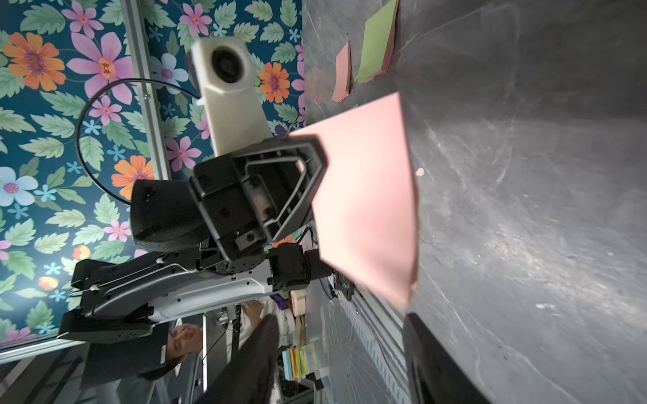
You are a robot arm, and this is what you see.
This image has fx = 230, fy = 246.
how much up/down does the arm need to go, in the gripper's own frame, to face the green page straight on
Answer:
up: 5.6 in
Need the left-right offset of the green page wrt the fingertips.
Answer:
right: 2.2 in
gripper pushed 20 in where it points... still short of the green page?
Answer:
no
